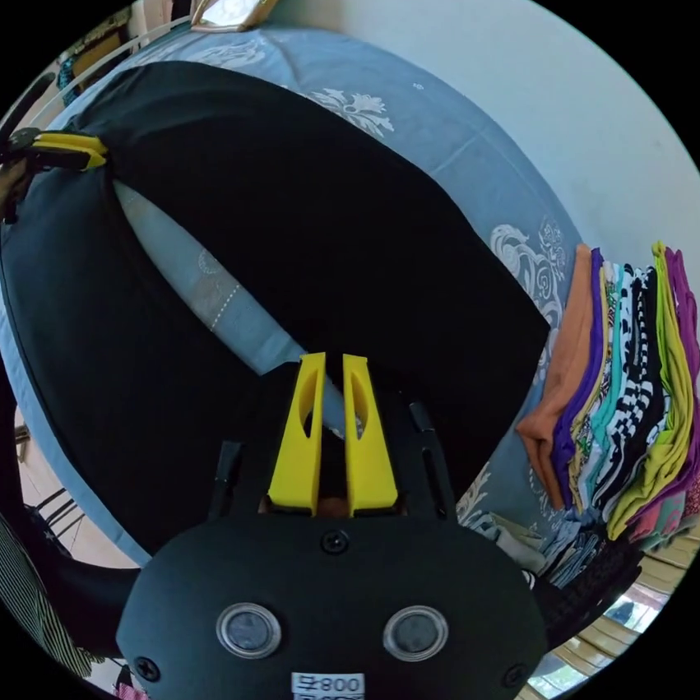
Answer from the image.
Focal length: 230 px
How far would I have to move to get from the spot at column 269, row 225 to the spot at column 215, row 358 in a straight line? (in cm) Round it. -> 14
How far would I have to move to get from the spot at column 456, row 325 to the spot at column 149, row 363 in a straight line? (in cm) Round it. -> 33
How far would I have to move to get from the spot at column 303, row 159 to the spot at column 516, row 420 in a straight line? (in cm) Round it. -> 45
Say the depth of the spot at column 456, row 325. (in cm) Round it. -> 26
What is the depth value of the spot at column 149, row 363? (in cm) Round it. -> 17
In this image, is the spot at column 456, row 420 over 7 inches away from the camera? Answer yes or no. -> yes
